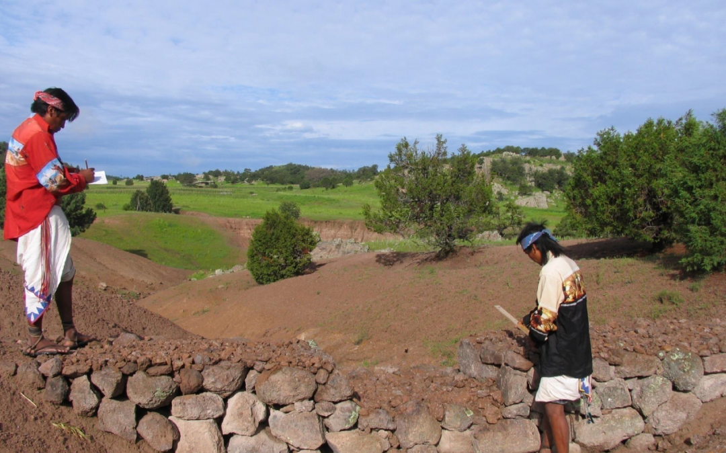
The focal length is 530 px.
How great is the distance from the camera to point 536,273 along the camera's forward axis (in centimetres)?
1274

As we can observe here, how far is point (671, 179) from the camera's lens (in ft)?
37.1

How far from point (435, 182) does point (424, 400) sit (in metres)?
13.3

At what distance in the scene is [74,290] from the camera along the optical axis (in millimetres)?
7453

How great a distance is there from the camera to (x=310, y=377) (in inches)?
171

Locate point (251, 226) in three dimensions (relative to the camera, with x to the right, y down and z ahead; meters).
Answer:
(-9.09, -0.03, 43.03)

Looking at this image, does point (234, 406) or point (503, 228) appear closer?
point (234, 406)

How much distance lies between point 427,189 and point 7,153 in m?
14.5

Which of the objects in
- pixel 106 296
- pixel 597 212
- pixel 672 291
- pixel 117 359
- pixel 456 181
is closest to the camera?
pixel 117 359

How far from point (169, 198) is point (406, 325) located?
44.2 m

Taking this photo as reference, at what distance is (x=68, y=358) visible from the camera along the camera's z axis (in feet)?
13.6

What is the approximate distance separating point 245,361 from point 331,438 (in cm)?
98

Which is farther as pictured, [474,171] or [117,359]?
[474,171]

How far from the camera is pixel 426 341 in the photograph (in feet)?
31.9

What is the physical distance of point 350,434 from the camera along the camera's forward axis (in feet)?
14.7

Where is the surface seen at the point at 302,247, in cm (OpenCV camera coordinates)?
(-218, 77, 1920)

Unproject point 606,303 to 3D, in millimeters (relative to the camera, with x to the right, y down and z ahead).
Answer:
(4644, 1471, 10125)

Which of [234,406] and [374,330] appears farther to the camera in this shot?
[374,330]

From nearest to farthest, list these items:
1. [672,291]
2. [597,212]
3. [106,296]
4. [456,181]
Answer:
1. [106,296]
2. [672,291]
3. [597,212]
4. [456,181]

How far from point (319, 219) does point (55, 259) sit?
133 feet

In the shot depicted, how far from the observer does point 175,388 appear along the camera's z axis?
4195 millimetres

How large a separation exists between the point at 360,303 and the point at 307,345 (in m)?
8.66

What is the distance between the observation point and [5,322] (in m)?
5.23
